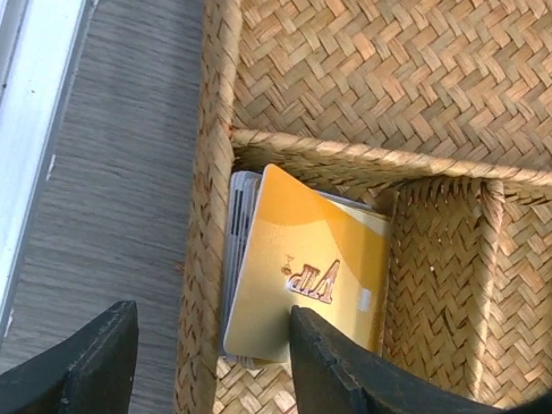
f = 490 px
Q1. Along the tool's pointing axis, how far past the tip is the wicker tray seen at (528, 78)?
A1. approx. 4.3 in

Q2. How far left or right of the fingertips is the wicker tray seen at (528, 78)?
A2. right by 5.4 in

